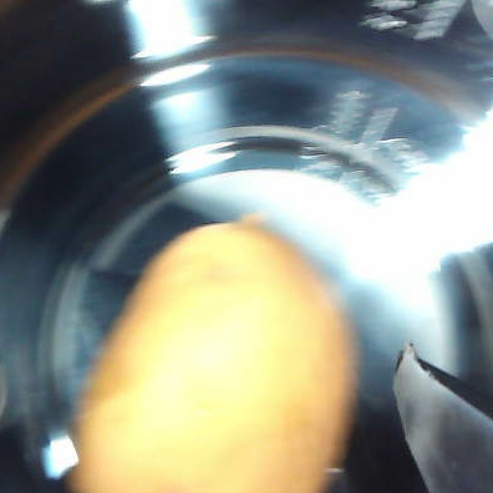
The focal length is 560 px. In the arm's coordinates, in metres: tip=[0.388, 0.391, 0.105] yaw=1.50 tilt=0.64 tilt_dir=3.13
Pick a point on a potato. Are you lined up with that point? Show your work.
Potato: pixel (217, 396)
Going straight down, the gripper lands at: (201, 365)
Offset right in the picture ≈ 0.005 m
Offset up in the picture ≈ -0.008 m
Picture right, in the arm's axes = (cos(yaw), sin(yaw)) = (cos(1.50), sin(1.50)) = (0.071, 0.997)
Picture up, in the arm's axes = (-sin(yaw), cos(yaw)) = (-0.997, 0.071)
Move = offset right × picture right + offset up × picture up = 0.005 × (0.071, 0.997) + (-0.008) × (-0.997, 0.071) = (0.008, 0.004) m
Goal = tip + move = (0.388, 0.391) + (0.008, 0.004) = (0.396, 0.395) m
Distance to move = √(0.008² + 0.004²) = 0.009 m
Lined up (within 0.02 m)? 0.009 < 0.02, so yes
